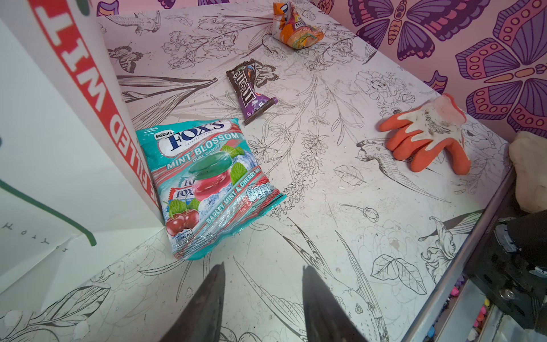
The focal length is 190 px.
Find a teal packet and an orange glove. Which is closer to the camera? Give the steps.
Teal packet: pixel (217, 191), depth ≈ 20.7 cm
Orange glove: pixel (430, 126), depth ≈ 35.4 cm
Comparison: 20.7 < 35.4
Answer: teal packet
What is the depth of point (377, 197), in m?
0.281
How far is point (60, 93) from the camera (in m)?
0.085
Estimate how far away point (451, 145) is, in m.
0.339
